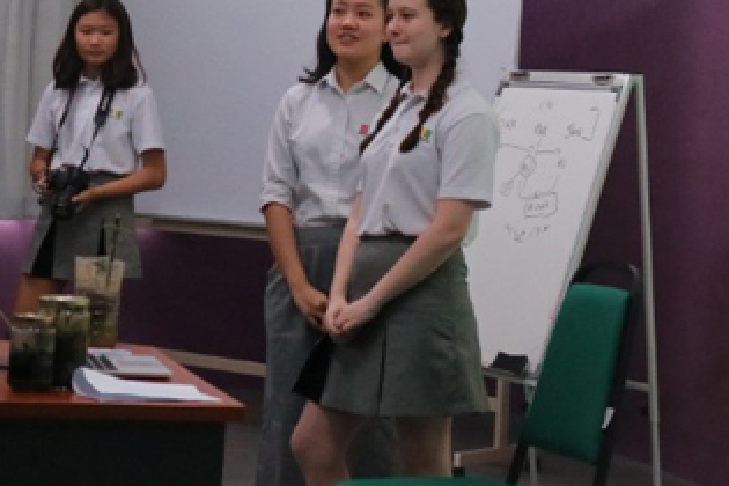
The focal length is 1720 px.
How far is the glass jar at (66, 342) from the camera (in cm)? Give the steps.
Endpoints: (50, 294), (68, 388)
True size ~ 14.5 cm
Size in pixels = sqrt((68 - 50)**2 + (388 - 294)**2) = 96 px
Depth = focal length * true size / size in pixels = 1720 * 14.5 / 96 = 259.8 cm
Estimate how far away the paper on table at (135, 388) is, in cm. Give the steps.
Endpoints: (72, 378), (219, 401)
True size ~ 22.7 cm
Size in pixels = sqrt((219 - 72)**2 + (401 - 378)**2) = 149 px
Depth = focal length * true size / size in pixels = 1720 * 22.7 / 149 = 262.0 cm
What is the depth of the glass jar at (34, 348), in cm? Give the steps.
Endpoints: (33, 312), (28, 392)
True size ~ 12.0 cm
Size in pixels = sqrt((33 - 28)**2 + (392 - 312)**2) = 80 px
Depth = focal length * true size / size in pixels = 1720 * 12.0 / 80 = 258.0 cm
